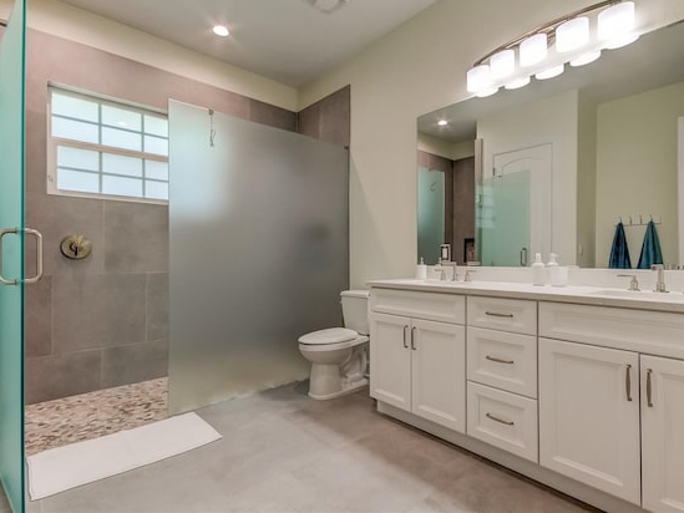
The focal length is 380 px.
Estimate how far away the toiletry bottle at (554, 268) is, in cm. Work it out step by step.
Edges: (551, 252), (555, 285)
Real span ≈ 16.8 cm
Span in pixels = √((555 − 551)² + (285 − 252)²) = 33 px
Depth = focal length × real span / span in pixels = 380 × 16.8 / 33 = 193.5 cm
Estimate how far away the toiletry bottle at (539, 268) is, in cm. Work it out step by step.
Edges: (537, 252), (539, 285)
Real span ≈ 17.3 cm
Span in pixels = √((539 − 537)² + (285 − 252)²) = 33 px
Depth = focal length × real span / span in pixels = 380 × 17.3 / 33 = 199.2 cm
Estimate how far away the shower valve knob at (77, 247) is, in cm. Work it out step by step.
Edges: (59, 247), (92, 247)
Real span ≈ 22.8 cm
Span in pixels = 92 − 59 = 33 px
Depth = focal length × real span / span in pixels = 380 × 22.8 / 33 = 262.5 cm
